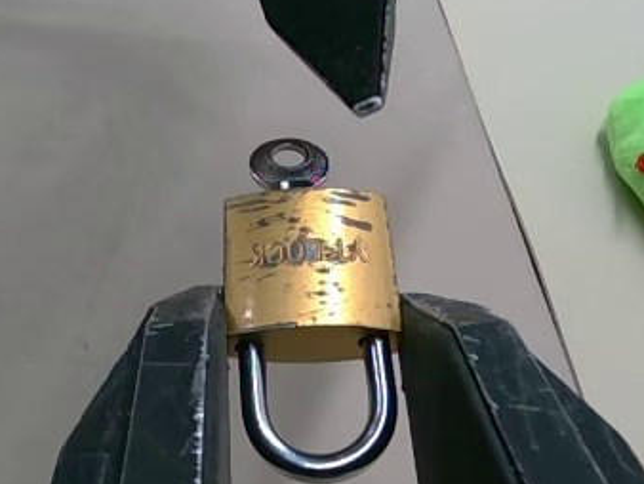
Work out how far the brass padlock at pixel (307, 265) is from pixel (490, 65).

31.8 centimeters

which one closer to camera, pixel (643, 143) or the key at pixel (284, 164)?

The key at pixel (284, 164)

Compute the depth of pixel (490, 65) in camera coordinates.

39.2 centimeters

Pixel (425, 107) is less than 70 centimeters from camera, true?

Yes

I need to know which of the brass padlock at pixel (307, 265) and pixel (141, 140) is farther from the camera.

Pixel (141, 140)

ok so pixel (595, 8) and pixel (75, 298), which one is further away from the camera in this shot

Pixel (595, 8)

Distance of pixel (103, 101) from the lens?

27.9 centimeters

